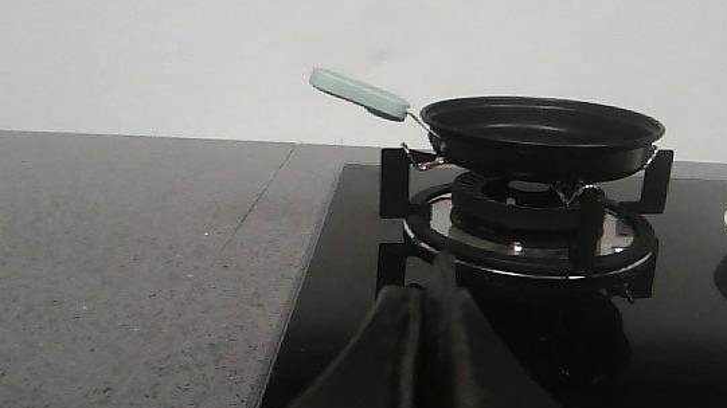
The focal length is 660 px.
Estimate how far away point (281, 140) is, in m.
0.745
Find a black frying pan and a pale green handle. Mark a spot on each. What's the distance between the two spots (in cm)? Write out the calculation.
Black frying pan: at (557, 132), depth: about 52.0 cm
Pale green handle: at (390, 106), depth: about 42.0 cm
Offset across the image: about 12.6 cm
Depth offset = 52.0 - 42.0 = 10.0 cm
Distance = sqrt(offset across the image^2 + depth offset^2) = sqrt(12.6^2 + 10.0^2) = 16.1 cm
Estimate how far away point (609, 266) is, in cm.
41.4
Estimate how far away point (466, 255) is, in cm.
41.3
